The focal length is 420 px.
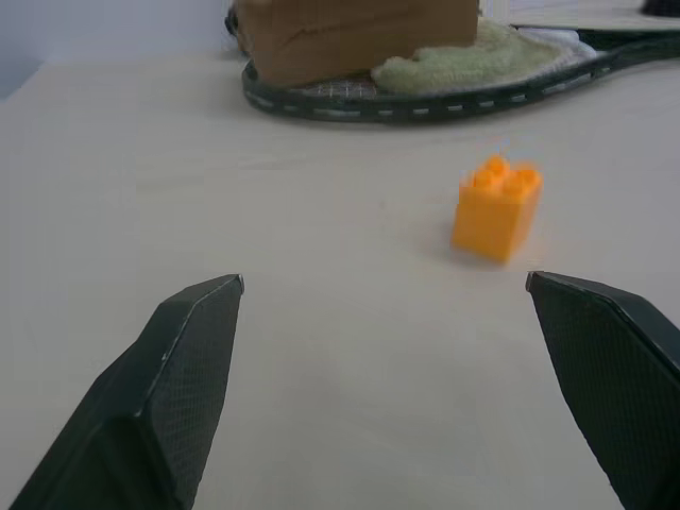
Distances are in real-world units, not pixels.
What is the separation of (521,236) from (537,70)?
25.2cm

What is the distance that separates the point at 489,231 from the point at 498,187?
22 millimetres

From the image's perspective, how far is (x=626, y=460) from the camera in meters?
0.067

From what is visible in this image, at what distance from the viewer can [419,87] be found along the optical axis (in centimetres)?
35.4

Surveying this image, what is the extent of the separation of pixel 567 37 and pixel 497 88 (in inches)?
8.15

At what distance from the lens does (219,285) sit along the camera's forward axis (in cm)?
8.9

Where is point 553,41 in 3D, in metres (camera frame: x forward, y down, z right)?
(0.455, -0.235, 0.234)

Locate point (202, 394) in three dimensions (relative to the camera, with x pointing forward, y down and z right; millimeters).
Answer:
(73, 24, -24)

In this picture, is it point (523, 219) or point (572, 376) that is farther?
point (523, 219)

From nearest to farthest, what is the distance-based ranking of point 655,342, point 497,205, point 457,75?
point 655,342
point 497,205
point 457,75

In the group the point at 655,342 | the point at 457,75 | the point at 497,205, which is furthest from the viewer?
the point at 457,75

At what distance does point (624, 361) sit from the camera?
67 mm

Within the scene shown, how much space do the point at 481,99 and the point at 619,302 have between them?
1.000ft

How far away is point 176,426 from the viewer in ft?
0.205

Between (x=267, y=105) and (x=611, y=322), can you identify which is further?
(x=267, y=105)

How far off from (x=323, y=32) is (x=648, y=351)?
40.1 cm

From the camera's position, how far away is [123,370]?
0.199ft

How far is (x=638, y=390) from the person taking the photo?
6.4 centimetres

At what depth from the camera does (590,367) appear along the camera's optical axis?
0.076m

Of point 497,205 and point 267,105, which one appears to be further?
point 267,105

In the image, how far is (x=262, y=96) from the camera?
1.304ft

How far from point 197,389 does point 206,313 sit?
1.4cm

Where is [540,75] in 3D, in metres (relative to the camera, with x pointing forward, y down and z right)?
(0.344, -0.149, 0.166)
